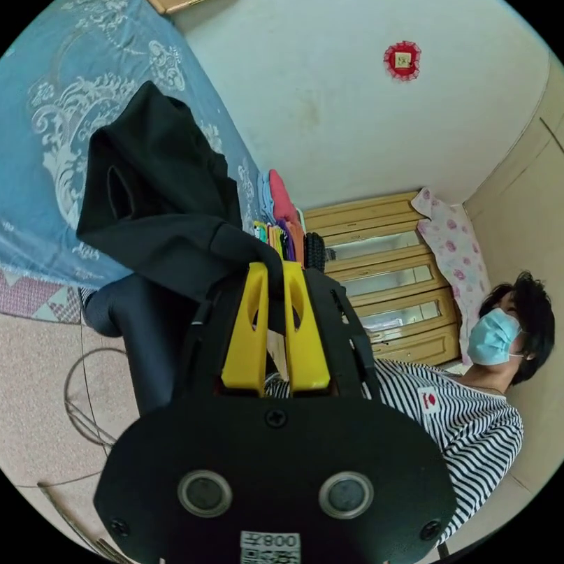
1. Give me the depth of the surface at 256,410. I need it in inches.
2.0 inches
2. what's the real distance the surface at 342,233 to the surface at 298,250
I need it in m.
1.066 metres
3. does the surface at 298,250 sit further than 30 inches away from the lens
yes
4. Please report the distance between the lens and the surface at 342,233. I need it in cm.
195.9 centimetres
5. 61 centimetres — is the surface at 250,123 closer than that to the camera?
no
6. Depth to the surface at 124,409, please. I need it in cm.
62.7 centimetres
